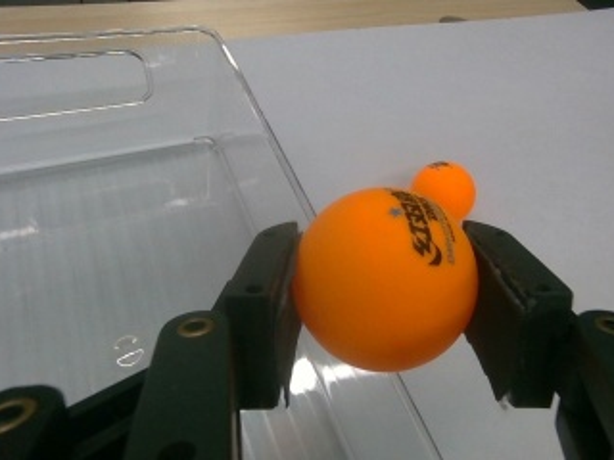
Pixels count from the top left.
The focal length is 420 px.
Input: Would the orange ping-pong ball @ <384, 278> be farther from the viewpoint than the spot at pixel <300, 420>? Answer in JSON.
Output: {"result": false}
Input: Would the spot at pixel <582, 114> be farther from the viewpoint than the spot at pixel <225, 138>? Answer in JSON.
Output: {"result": true}
Input: Would the spot at pixel <499, 46> be farther from the viewpoint than the spot at pixel <279, 169>? Answer in JSON.
Output: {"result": true}
